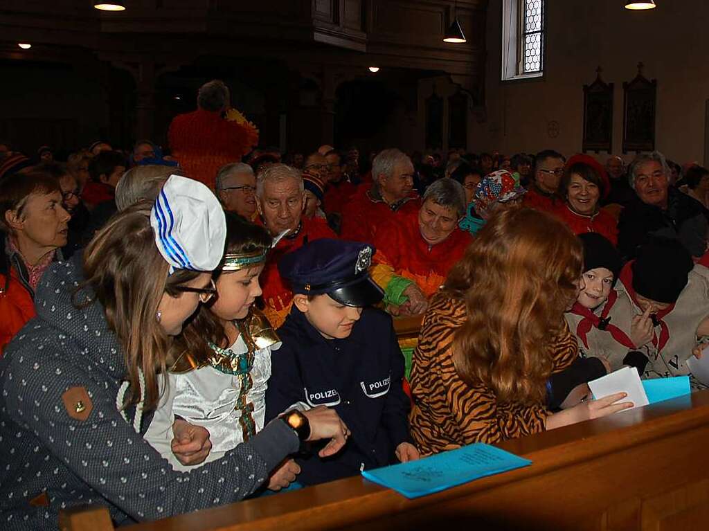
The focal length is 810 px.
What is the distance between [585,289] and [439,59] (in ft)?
45.3

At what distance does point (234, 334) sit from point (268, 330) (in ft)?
0.38

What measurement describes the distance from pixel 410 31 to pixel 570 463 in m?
14.5

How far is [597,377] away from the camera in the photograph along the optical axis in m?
3.00

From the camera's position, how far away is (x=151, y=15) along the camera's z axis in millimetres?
11812

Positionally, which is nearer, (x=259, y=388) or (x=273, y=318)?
(x=259, y=388)

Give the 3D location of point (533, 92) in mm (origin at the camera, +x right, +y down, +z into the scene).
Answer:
(3864, -3737, 17578)

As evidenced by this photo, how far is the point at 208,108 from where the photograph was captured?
19.2 feet

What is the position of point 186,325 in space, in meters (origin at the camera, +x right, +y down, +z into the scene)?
(-0.52, 0.18, 2.52)

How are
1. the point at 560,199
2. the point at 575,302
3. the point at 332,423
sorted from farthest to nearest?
the point at 560,199
the point at 575,302
the point at 332,423

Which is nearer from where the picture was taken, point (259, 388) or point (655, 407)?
point (655, 407)

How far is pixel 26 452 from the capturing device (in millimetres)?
1866

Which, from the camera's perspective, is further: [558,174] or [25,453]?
[558,174]

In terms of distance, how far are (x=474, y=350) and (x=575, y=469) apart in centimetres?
59

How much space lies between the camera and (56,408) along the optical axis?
173 centimetres

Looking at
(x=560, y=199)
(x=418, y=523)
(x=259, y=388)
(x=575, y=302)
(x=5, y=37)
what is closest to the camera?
(x=418, y=523)

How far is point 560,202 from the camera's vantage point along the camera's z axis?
596 cm

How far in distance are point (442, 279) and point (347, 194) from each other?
436 centimetres

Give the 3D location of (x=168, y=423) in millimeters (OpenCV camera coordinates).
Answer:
(-546, 464, 2391)

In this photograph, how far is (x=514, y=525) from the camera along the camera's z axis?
1.87 m

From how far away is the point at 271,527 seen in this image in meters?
1.53

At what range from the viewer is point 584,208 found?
561cm

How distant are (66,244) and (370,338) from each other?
7.92 feet
